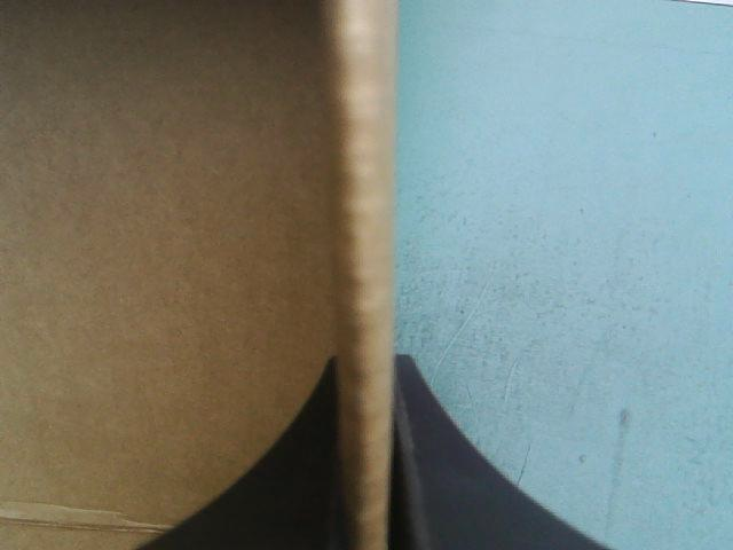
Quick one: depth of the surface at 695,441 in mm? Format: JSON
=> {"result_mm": 348}
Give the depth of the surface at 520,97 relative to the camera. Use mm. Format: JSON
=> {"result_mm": 464}
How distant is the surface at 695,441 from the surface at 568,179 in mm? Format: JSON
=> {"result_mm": 194}
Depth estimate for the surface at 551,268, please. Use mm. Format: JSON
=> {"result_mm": 403}
